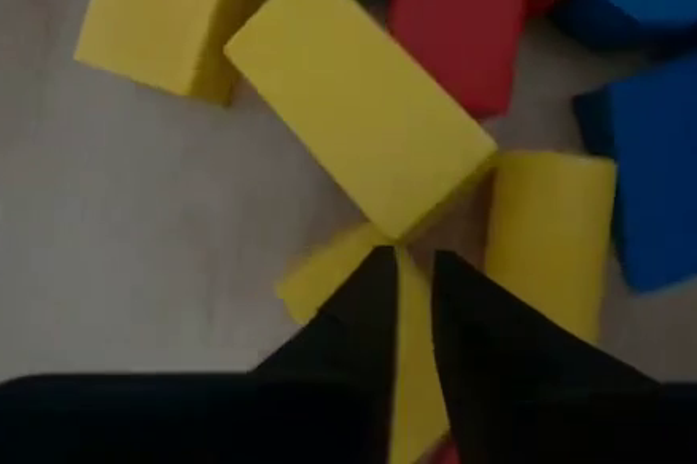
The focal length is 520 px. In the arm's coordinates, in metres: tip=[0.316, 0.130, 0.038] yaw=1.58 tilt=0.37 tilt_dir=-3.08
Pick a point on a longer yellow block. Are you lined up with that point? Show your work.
Longer yellow block: at (360, 115)
Spot straight below the gripper: (402, 245)
Error right in the image ≈ -0.012 m
Error up in the image ≈ 0.032 m
Image right, in the arm's axes = (cos(yaw), sin(yaw)) = (cos(1.58), sin(1.58)) = (-0.009, 1.000)
Image up, in the arm's axes = (-sin(yaw), cos(yaw)) = (-1.000, -0.009)
Move = error right × image right + error up × image up = -0.012 × (-0.009, 1.000) + 0.032 × (-1.000, -0.009) = (-0.032, -0.012) m
New position = tip + move = (0.316, 0.130) + (-0.032, -0.012) = (0.284, 0.118) m
Distance to move = √((-0.032)² + (-0.012)²) = 0.034 m
Lined up (within 0.02 m)? 0.034 ≥ 0.02, so no
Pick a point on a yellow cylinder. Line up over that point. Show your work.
Yellow cylinder: at (549, 235)
Spot straight below the gripper: (402, 245)
Error right in the image ≈ 0.033 m
Error up in the image ≈ 0.006 m
Image right, in the arm's axes = (cos(yaw), sin(yaw)) = (cos(1.58), sin(1.58)) = (-0.009, 1.000)
Image up, in the arm's axes = (-sin(yaw), cos(yaw)) = (-1.000, -0.009)
Move = error right × image right + error up × image up = 0.033 × (-0.009, 1.000) + 0.006 × (-1.000, -0.009) = (-0.006, 0.033) m
New position = tip + move = (0.316, 0.130) + (-0.006, 0.033) = (0.310, 0.163) m
Distance to move = √((-0.006)² + 0.033²) = 0.034 m
Lined up to begin with (within 0.02 m)? 0.034 ≥ 0.02, so no
